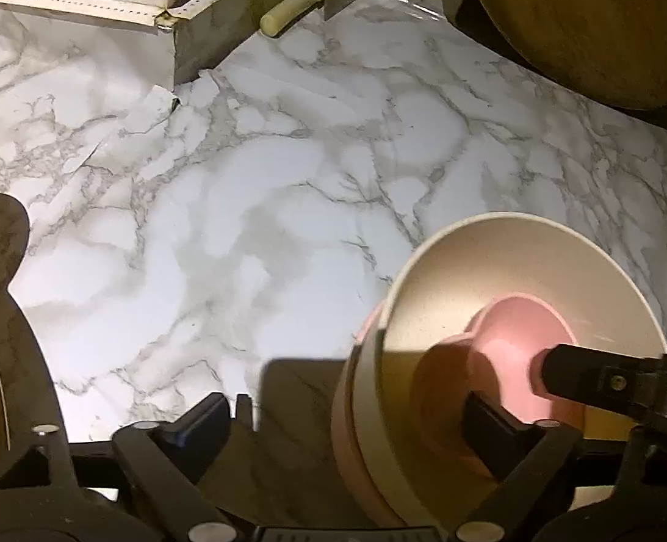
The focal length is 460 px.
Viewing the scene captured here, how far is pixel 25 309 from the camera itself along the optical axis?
18.3 centimetres

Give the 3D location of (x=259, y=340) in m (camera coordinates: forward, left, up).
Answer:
(0.201, 0.033, -0.031)

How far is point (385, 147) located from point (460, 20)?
0.215m

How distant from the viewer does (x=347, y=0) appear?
0.361 m

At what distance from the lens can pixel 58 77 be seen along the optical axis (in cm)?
26.2

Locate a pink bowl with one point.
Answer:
(345, 428)

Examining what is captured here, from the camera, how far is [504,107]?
0.332 meters

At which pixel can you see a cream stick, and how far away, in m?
(291, 10), 0.321 m

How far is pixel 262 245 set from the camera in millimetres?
226

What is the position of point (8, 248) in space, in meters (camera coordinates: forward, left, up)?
(0.196, 0.171, 0.014)

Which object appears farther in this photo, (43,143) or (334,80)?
(334,80)

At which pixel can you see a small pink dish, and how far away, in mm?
[506,348], 168 mm

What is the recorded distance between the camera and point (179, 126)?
0.838 feet

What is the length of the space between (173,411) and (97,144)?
164mm

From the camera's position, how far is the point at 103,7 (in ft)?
0.732

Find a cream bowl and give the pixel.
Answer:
(474,274)

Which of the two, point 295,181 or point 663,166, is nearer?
point 295,181

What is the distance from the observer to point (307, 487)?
17.3cm

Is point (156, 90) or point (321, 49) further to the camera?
point (321, 49)

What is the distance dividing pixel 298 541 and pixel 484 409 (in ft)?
0.273

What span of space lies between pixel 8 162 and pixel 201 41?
143mm
